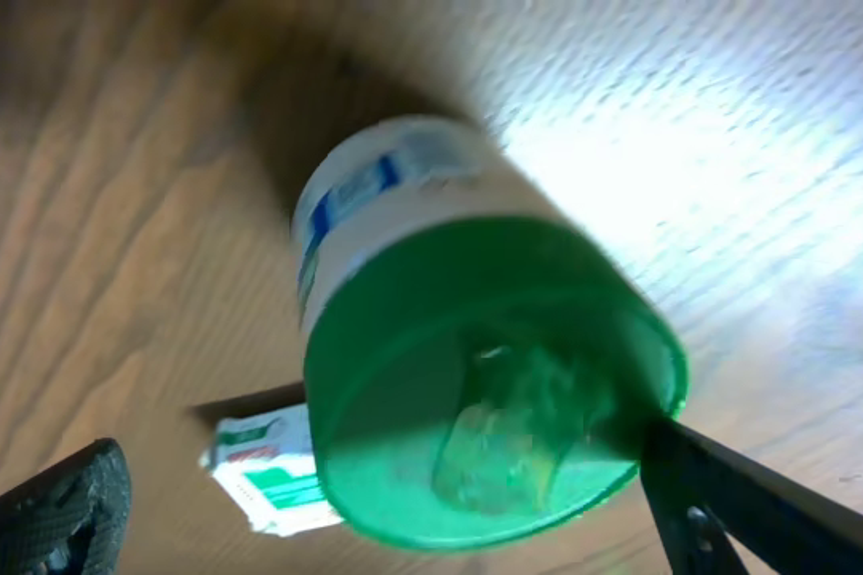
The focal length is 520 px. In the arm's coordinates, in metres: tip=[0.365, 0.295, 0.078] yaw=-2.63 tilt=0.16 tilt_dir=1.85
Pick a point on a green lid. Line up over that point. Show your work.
Green lid: pixel (491, 384)
Where the gripper would land: (373, 475)
Gap right in the picture ≈ 0.019 m
Gap up in the picture ≈ 0.023 m
Picture right, in the arm's axes = (cos(yaw), sin(yaw)) = (cos(-2.63), sin(-2.63)) = (-0.872, -0.490)
Picture up, in the arm's axes = (-sin(yaw), cos(yaw)) = (0.490, -0.872)
Move = gap right · picture right + gap up · picture up = 0.019 · (-0.872, -0.490) + 0.023 · (0.490, -0.872) = (-0.005, -0.029) m
Goal = tip + move = (0.365, 0.295) + (-0.005, -0.029) = (0.360, 0.266) m
Length of the move = √((-0.005)² + (-0.029)²) = 0.029 m
Lined up to begin with (within 0.02 m)? 0.029 ≥ 0.02, so no
